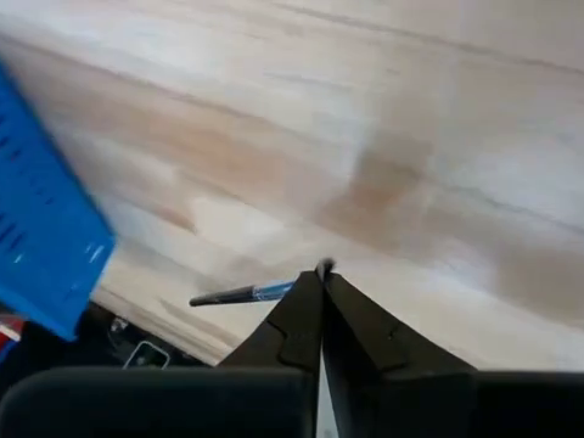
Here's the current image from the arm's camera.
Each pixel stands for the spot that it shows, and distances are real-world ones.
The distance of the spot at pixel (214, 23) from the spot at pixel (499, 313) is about 4.2 inches.
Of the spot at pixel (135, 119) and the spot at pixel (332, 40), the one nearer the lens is the spot at pixel (332, 40).
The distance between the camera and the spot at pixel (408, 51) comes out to 2.7 inches.
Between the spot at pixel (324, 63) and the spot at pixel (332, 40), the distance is 0.2 inches.
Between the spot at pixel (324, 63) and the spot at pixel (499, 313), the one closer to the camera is the spot at pixel (324, 63).
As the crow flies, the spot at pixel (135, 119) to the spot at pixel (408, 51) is 3.5 inches.
